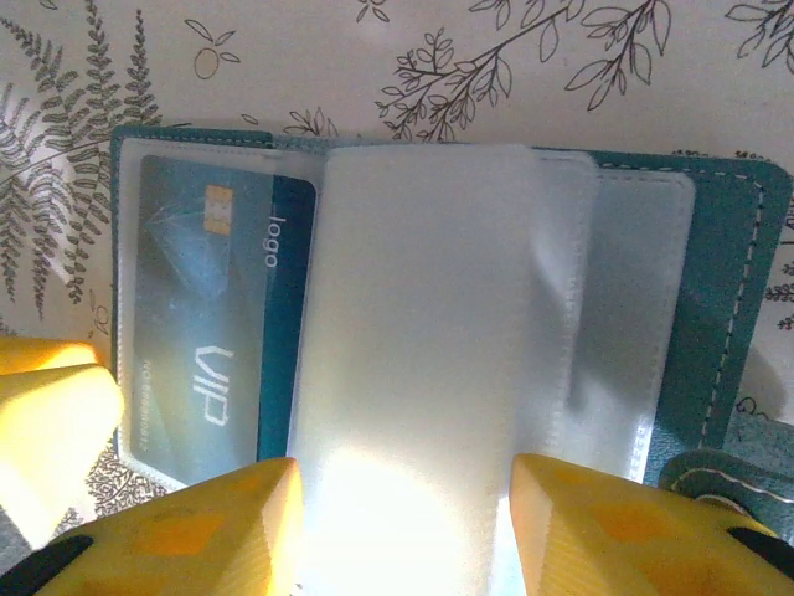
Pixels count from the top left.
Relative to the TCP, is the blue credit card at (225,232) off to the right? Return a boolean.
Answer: False
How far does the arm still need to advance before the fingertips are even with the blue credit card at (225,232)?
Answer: 42 millimeters.
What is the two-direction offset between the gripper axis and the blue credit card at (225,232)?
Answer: 43 millimeters to the left, 37 millimeters up.
